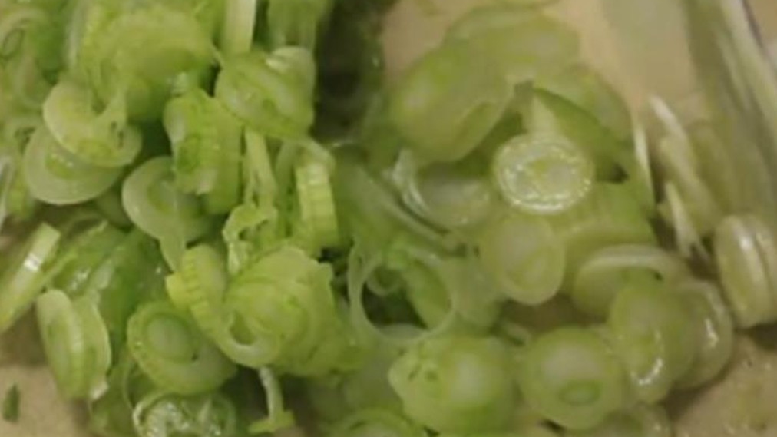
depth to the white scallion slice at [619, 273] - 285 mm
